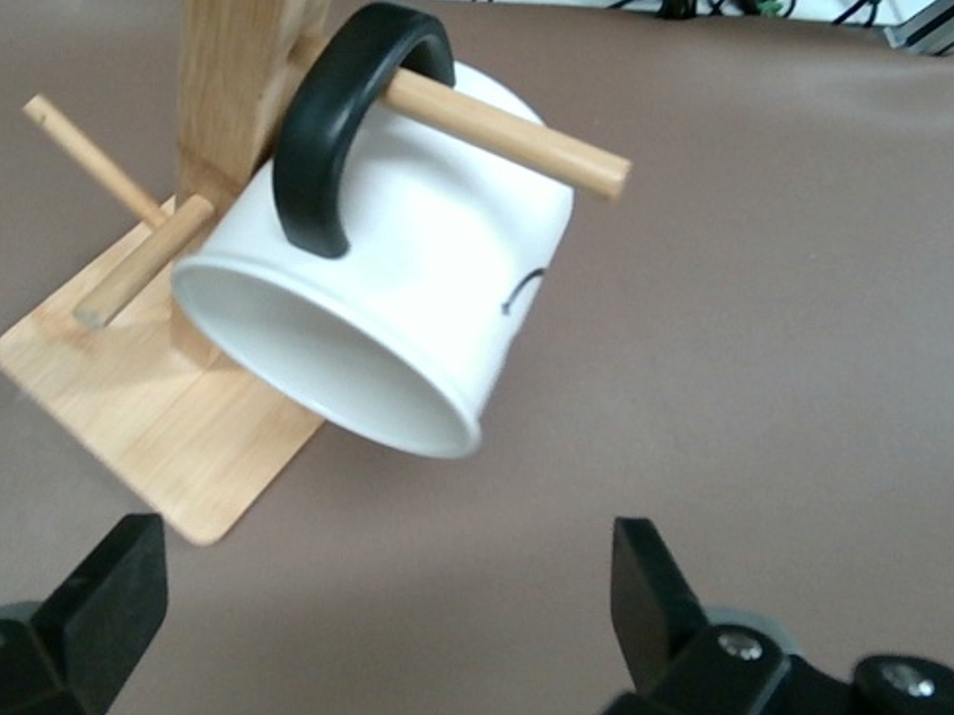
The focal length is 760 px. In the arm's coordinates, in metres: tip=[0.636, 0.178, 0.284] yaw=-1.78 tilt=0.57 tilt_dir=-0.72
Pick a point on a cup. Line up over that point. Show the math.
Cup: pixel (381, 322)
Spot straight below the gripper: (267, 584)
Error right in the image ≈ -0.005 m (measured in the arm's xy plane; from this camera angle, the point appears right of the landing spot)
Error up in the image ≈ 0.051 m
Image right, in the arm's axes = (cos(yaw), sin(yaw)) = (cos(-1.78), sin(-1.78)) = (-0.208, -0.978)
Image up, in the arm's axes = (-sin(yaw), cos(yaw)) = (0.978, -0.208)
Move = error right * image right + error up * image up = -0.005 * (-0.208, -0.978) + 0.051 * (0.978, -0.208) = (0.051, -0.006) m
Target = tip + move = (0.636, 0.178) + (0.051, -0.006) = (0.687, 0.172) m
Length of the move = sqrt(0.051^2 + (-0.006)^2) = 0.051 m
Lined up before the move (within 0.02 m)? 0.051 >= 0.02, so no
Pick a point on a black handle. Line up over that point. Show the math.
Black handle: pixel (384, 38)
Spot straight below the gripper: (267, 584)
Error right in the image ≈ -0.013 m (measured in the arm's xy plane; from this camera angle, the point appears right of the landing spot)
Error up in the image ≈ 0.104 m
Image right, in the arm's axes = (cos(yaw), sin(yaw)) = (cos(-1.78), sin(-1.78)) = (-0.208, -0.978)
Image up, in the arm's axes = (-sin(yaw), cos(yaw)) = (0.978, -0.208)
Move = error right * image right + error up * image up = -0.013 * (-0.208, -0.978) + 0.104 * (0.978, -0.208) = (0.104, -0.009) m
Target = tip + move = (0.636, 0.178) + (0.104, -0.009) = (0.740, 0.169) m
Length of the move = sqrt(0.104^2 + (-0.009)^2) = 0.104 m
Lined up before the move (within 0.02 m)? 0.104 >= 0.02, so no
